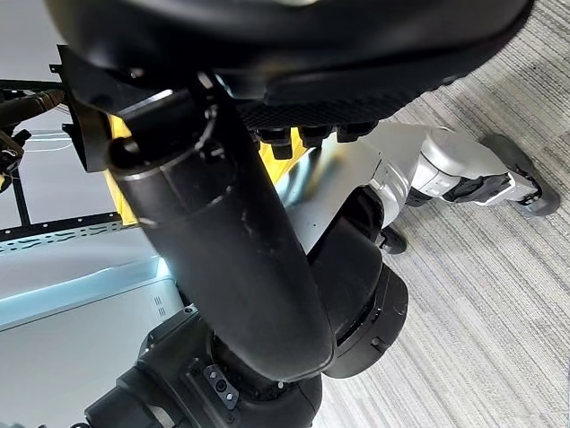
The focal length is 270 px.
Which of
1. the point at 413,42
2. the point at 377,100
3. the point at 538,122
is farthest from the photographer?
the point at 538,122

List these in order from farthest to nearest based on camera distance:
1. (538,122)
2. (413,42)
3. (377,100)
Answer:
(538,122) > (377,100) > (413,42)

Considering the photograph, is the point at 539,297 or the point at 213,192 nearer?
the point at 213,192

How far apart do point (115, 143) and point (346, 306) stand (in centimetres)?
14.6

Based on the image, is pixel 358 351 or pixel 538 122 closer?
pixel 358 351

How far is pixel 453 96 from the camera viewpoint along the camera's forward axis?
0.628 m

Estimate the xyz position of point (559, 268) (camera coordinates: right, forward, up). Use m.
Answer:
(0.558, 0.544, -0.112)

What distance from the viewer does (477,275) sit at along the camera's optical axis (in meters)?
0.651

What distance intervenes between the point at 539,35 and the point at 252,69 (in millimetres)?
721

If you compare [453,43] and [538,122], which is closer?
[453,43]

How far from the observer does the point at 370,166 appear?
23.7 cm

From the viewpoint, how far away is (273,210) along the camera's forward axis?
0.249 ft

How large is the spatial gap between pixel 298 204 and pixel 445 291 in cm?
69.3

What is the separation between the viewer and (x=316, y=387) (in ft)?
0.637

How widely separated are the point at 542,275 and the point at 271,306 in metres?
0.736

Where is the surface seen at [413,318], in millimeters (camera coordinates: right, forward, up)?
(375, 786, -306)

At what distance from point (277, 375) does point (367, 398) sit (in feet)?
3.671

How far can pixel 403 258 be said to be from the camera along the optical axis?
0.780 meters

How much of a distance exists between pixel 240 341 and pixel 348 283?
0.311 ft

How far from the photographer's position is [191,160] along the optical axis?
0.063 metres

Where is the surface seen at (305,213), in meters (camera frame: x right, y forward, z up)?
(0.014, 0.187, 0.001)

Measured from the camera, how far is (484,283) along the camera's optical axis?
64.3cm

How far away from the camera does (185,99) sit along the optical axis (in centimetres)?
6.3
